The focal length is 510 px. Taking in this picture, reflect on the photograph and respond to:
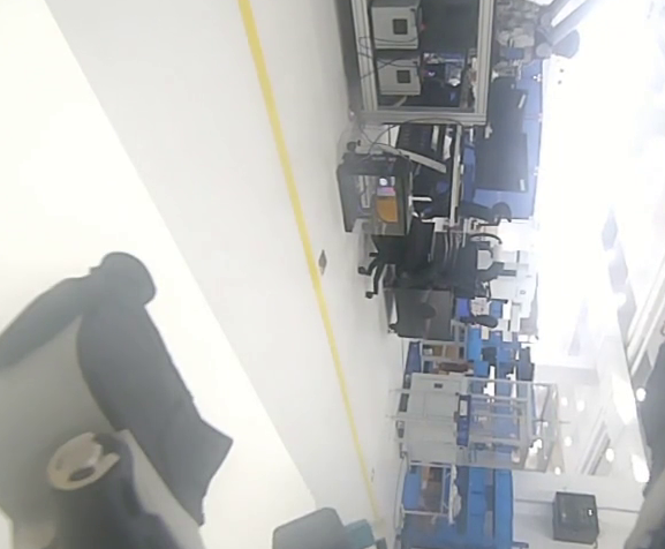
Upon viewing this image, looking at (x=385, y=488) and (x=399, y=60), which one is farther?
(x=385, y=488)

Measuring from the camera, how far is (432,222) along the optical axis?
402.8cm

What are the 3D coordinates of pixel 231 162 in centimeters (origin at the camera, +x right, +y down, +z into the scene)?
(-33.9, -40.1, 197.1)

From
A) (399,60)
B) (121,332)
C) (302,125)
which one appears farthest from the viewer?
(399,60)

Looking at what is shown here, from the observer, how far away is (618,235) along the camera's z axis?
6.228 m

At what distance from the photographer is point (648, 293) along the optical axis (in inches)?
234.73

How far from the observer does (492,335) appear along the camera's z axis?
18.791 ft

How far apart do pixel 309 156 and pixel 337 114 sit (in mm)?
540

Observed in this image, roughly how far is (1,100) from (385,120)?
3.271m

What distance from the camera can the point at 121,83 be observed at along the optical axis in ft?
4.744

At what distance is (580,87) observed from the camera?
5518 millimetres

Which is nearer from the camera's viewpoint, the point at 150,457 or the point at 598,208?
the point at 150,457

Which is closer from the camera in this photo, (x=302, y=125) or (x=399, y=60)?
(x=302, y=125)

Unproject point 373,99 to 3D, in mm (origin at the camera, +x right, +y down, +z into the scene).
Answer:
(302, -1115, 3347)

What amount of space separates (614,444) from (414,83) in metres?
4.838

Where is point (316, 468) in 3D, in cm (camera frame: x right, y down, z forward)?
(-6.8, 122.0, 323.5)

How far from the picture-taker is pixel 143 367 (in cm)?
10.8

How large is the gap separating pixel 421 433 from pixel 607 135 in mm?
4041

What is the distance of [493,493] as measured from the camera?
16.504ft

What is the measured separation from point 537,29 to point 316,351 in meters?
2.642

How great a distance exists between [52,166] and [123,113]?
1163mm

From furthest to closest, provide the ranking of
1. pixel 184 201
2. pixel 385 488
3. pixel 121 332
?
pixel 385 488 > pixel 184 201 > pixel 121 332

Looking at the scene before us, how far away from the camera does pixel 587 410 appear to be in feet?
19.354
